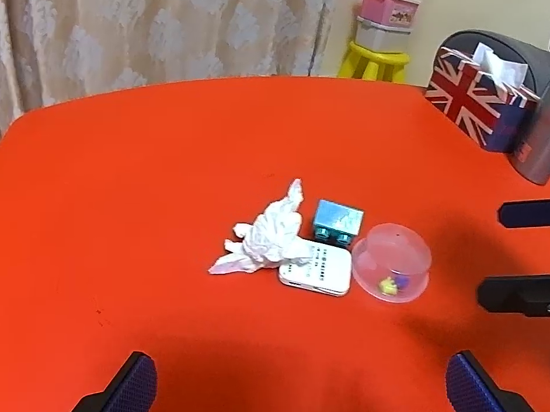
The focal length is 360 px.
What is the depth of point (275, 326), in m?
0.216
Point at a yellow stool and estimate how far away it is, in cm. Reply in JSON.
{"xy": [373, 62], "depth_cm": 139.9}
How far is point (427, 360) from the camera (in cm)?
21.6
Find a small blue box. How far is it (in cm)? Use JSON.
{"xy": [338, 220], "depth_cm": 24.4}
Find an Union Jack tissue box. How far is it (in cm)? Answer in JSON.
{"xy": [473, 103], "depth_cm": 43.6}
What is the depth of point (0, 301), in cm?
18.3
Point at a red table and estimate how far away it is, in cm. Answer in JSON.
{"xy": [122, 225], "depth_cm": 24.8}
